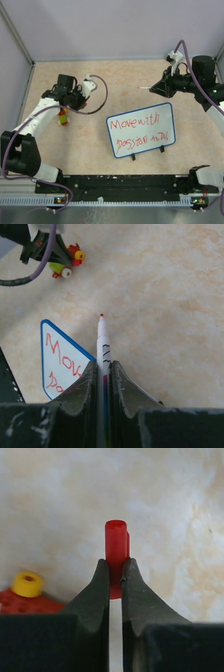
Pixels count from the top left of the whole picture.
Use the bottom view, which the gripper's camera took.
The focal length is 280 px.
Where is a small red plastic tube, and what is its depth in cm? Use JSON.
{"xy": [116, 543], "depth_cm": 13.7}
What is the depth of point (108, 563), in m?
0.135
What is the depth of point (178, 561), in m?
0.262
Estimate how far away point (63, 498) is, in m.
0.263
